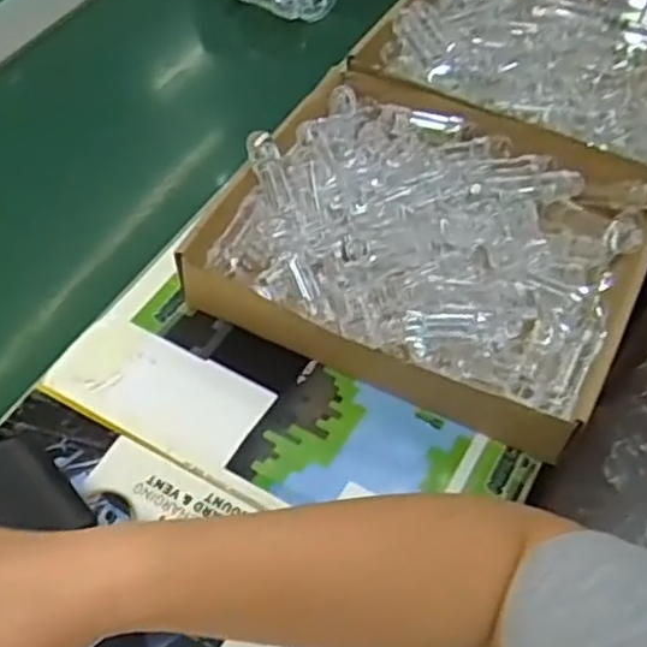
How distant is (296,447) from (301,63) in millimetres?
548

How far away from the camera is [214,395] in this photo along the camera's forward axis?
1.802ft

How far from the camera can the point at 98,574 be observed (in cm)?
28.4

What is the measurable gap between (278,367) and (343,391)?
5.2 cm

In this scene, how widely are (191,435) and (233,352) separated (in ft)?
0.262

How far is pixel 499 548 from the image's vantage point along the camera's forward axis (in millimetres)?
365

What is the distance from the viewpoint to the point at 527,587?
0.344m

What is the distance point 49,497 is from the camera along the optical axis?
1.573 feet

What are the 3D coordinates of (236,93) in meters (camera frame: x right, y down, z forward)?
(-0.107, -0.274, 0.951)

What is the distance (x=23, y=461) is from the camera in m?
0.491

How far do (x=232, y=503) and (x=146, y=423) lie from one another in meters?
0.089

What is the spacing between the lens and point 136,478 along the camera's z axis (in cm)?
50.5

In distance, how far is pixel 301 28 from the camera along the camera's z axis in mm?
906

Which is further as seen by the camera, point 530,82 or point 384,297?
point 530,82

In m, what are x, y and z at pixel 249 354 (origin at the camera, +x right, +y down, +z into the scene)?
(-0.057, 0.025, 0.581)

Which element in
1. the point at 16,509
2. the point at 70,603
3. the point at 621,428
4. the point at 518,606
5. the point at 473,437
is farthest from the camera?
the point at 621,428

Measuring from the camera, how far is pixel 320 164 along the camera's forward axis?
61.7cm

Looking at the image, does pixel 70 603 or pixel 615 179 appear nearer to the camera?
pixel 70 603

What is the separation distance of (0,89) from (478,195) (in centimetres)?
48.6

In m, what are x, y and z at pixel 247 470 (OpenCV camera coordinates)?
(-0.052, 0.101, 0.513)

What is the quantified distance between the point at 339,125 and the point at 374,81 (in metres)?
0.082

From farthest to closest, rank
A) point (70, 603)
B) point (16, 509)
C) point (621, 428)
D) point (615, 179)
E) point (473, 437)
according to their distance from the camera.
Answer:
point (621, 428)
point (615, 179)
point (473, 437)
point (16, 509)
point (70, 603)

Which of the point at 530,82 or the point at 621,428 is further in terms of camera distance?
the point at 621,428
